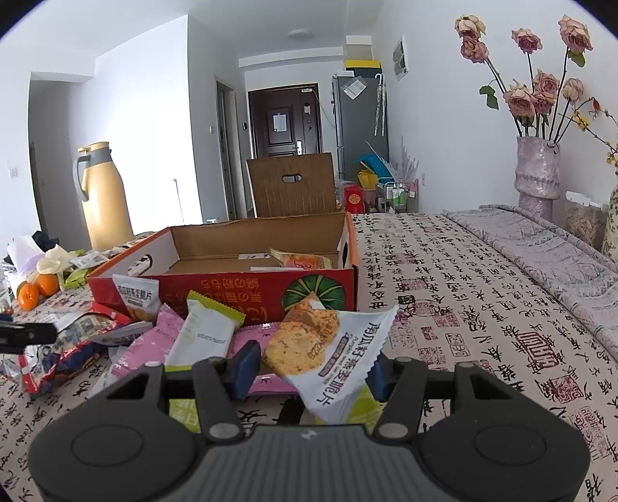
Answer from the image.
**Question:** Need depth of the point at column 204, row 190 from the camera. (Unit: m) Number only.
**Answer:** 2.9

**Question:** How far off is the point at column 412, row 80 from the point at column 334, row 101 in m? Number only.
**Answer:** 1.3

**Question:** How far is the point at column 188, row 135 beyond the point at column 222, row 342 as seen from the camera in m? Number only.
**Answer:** 2.2

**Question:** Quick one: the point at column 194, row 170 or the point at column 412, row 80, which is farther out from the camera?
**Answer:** point at column 194, row 170

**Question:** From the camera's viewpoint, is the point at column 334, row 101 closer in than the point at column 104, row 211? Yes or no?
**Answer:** no

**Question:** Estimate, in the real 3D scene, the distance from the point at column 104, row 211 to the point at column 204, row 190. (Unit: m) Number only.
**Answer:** 2.4

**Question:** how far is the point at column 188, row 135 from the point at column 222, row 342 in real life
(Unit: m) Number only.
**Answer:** 2.9

